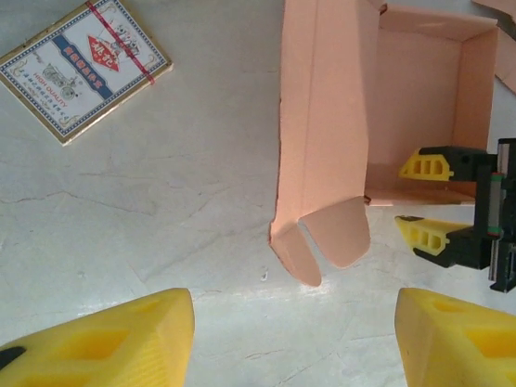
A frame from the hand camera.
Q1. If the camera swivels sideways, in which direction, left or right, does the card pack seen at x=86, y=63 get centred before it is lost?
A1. left

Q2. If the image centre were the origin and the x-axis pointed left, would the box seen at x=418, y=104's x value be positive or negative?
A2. negative

